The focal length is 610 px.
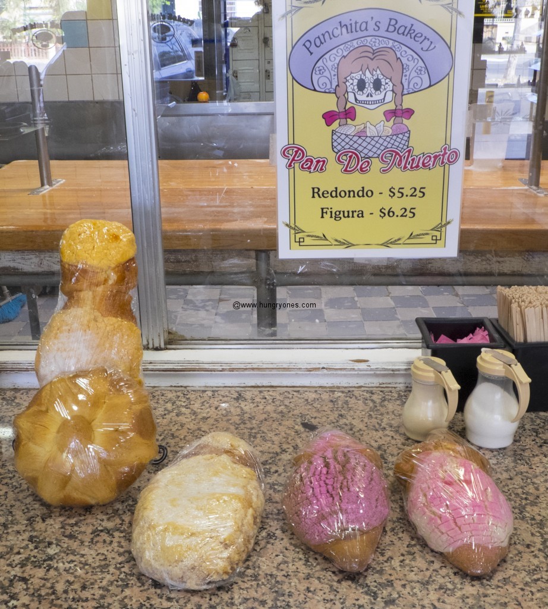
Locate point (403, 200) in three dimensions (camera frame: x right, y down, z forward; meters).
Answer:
(0.23, -0.18, 1.07)

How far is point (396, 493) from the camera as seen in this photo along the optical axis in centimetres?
84

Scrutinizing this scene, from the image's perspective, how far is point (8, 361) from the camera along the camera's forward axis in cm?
115

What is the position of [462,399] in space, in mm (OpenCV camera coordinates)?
(321, 162, 1039)

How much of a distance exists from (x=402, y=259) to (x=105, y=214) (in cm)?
56

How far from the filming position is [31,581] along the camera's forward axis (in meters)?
0.69

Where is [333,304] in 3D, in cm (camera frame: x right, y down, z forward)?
(12, 0, 120)

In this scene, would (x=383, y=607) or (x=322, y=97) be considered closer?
(x=383, y=607)

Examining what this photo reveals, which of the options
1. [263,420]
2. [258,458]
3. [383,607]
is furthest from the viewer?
[263,420]

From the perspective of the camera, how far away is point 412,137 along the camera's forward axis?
1.04m

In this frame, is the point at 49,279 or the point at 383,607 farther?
the point at 49,279

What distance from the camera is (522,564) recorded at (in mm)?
711

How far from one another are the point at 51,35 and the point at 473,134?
75 centimetres

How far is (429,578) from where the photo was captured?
69cm

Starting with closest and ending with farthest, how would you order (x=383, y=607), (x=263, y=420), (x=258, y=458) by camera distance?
(x=383, y=607) → (x=258, y=458) → (x=263, y=420)

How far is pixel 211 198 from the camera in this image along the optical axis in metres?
1.12

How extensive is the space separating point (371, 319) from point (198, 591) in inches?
26.2

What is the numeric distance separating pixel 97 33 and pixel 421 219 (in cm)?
64

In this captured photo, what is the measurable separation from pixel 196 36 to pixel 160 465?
69 cm

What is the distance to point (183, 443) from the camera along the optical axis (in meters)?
0.96

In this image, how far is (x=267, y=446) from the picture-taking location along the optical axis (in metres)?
0.95

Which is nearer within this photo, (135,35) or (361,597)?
(361,597)

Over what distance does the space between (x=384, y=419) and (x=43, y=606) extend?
591 millimetres
